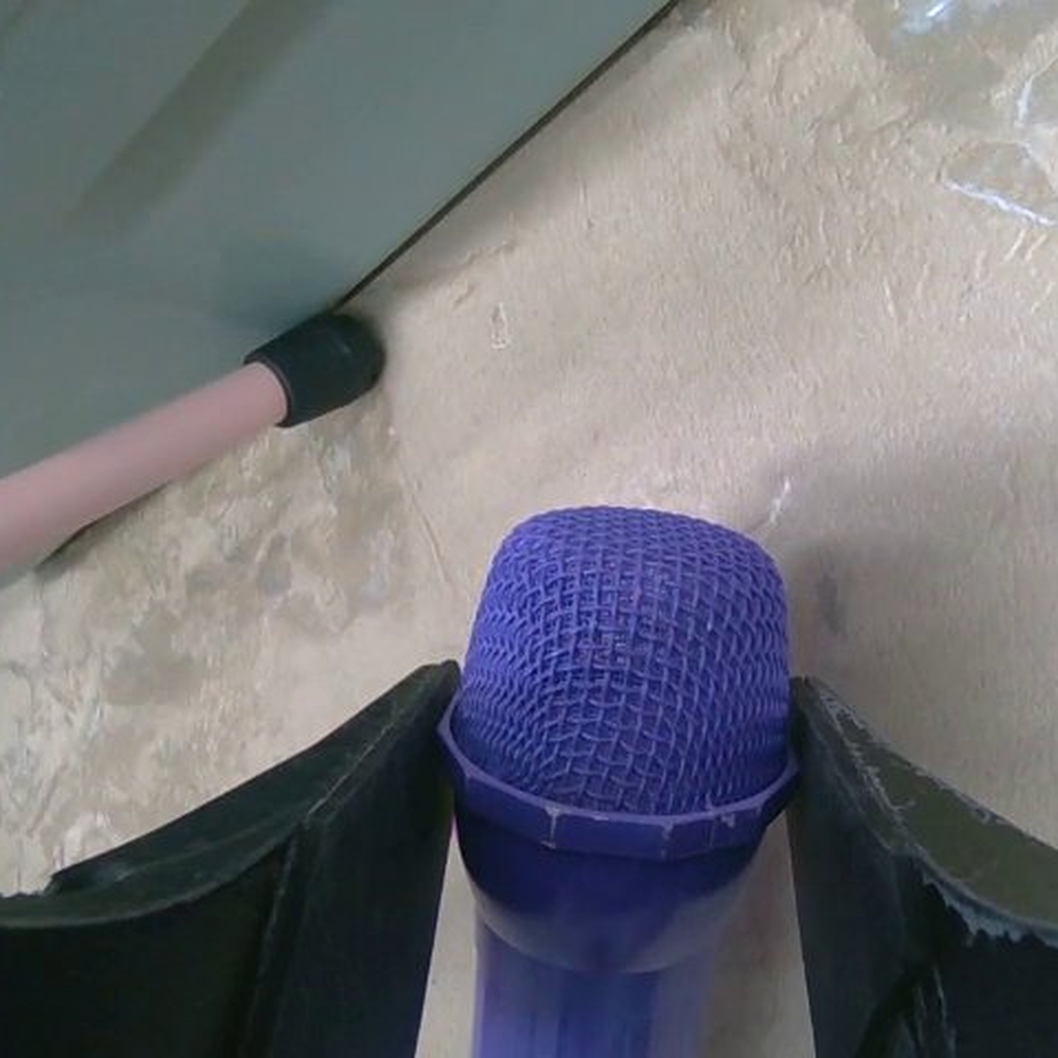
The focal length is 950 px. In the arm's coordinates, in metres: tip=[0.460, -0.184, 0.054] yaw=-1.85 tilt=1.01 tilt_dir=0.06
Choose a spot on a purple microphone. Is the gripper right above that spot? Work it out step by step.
Purple microphone: pixel (620, 651)
Going straight down, the gripper lands at: (626, 690)
Gap right in the image ≈ 0.014 m
Gap up in the image ≈ 0.007 m
Image right, in the arm's axes = (cos(yaw), sin(yaw)) = (cos(-1.85), sin(-1.85)) = (-0.276, -0.961)
Image up, in the arm's axes = (-sin(yaw), cos(yaw)) = (0.961, -0.276)
Move = gap right × image right + gap up × image up = 0.014 × (-0.276, -0.961) + 0.007 × (0.961, -0.276) = (0.003, -0.015) m
Goal = tip + move = (0.460, -0.184) + (0.003, -0.015) = (0.463, -0.199) m
Length of the move = √(0.003² + (-0.015)²) = 0.015 m
Lined up (within 0.02 m)? 0.015 < 0.02, so yes
